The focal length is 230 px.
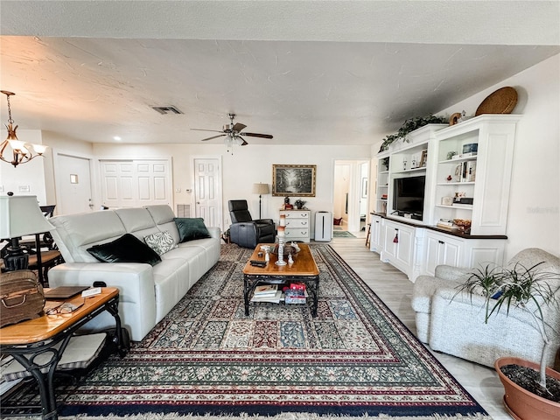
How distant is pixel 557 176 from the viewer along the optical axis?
1908mm

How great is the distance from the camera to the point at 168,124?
3.99 m

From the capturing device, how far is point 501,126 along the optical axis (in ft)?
7.43

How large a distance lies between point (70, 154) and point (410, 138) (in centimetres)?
671

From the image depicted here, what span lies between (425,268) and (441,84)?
2176mm

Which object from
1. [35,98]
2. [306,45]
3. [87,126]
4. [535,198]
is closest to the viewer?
[306,45]

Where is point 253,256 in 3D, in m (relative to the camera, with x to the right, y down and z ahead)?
(-0.32, 0.55, 2.70)

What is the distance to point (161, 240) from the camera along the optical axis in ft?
9.39

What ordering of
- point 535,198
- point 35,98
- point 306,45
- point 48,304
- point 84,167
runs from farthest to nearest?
point 84,167 > point 35,98 > point 535,198 > point 306,45 > point 48,304

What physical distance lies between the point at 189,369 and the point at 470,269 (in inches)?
99.5

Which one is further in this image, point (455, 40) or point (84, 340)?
point (84, 340)

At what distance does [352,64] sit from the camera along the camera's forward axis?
2018 millimetres

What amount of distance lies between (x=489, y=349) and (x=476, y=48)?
87.7 inches

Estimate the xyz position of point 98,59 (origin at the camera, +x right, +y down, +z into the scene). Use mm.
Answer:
(-1586, -1311, 1991)

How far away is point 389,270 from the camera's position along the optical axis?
3531mm

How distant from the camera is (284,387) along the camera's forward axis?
1.44 m

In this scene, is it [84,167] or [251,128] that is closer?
[251,128]

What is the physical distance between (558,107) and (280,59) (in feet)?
7.78

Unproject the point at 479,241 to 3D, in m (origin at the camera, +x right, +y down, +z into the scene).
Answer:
(2.07, 0.33, 2.36)

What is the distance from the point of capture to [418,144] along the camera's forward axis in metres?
3.21

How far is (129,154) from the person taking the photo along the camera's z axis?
5.75m

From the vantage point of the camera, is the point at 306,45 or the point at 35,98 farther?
the point at 35,98

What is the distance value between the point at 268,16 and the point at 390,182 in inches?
140
